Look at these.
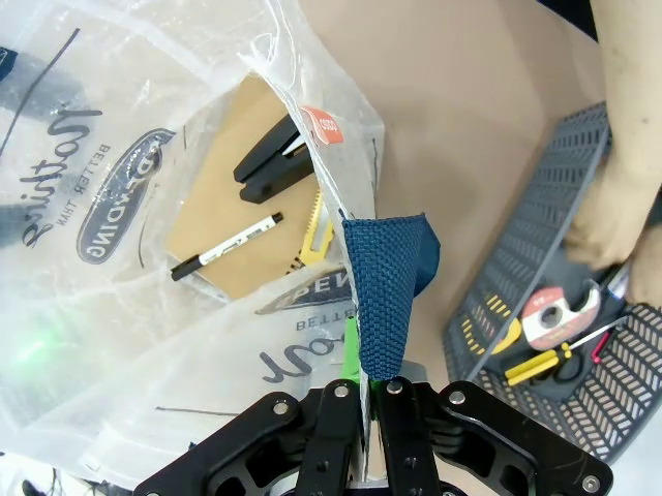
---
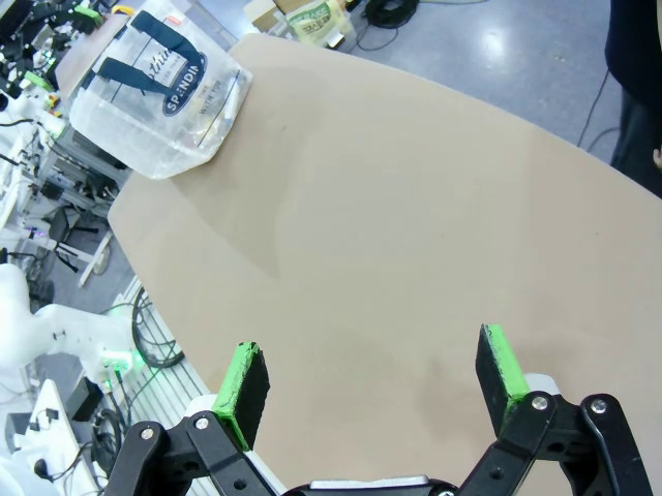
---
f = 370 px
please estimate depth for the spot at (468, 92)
149.6 cm
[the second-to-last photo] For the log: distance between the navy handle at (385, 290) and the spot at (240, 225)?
29.9 cm
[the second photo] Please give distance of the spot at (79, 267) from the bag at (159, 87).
268.5 cm
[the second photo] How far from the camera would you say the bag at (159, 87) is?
58.5 cm
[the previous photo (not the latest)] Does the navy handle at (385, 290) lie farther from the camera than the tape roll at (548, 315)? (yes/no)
no
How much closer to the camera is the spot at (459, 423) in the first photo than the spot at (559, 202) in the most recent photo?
30.9 cm
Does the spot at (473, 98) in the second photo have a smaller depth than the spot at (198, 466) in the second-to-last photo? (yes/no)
no
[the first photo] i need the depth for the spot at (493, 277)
31.1 cm
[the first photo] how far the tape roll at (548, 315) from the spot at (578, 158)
17.0 cm
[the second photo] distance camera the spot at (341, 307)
48.3 cm
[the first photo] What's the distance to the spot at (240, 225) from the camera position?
37.7 cm
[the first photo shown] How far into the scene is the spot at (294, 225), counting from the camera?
37.2 cm
